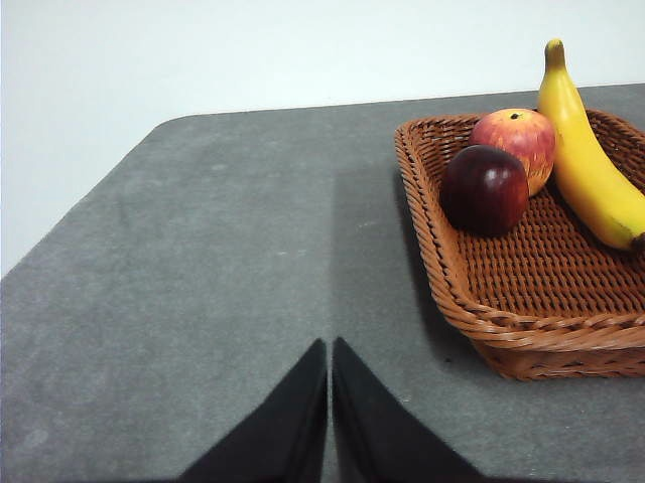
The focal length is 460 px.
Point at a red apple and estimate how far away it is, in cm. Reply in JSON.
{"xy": [520, 131], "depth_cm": 35.7}
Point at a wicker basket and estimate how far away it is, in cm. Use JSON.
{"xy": [547, 302], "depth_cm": 28.1}
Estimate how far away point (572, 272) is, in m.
0.304
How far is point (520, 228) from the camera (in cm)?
35.3
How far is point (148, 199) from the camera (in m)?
0.472
